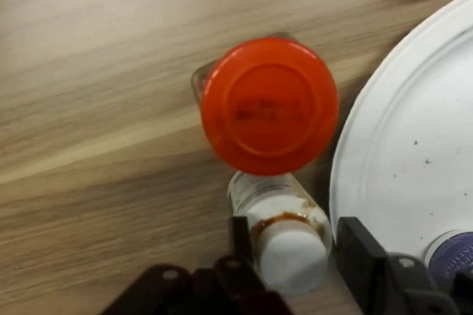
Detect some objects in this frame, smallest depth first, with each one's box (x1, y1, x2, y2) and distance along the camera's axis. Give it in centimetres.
- red lid bottle: [201, 38, 339, 176]; 12.9 cm
- small white bottle: [228, 172, 332, 295]; 15.3 cm

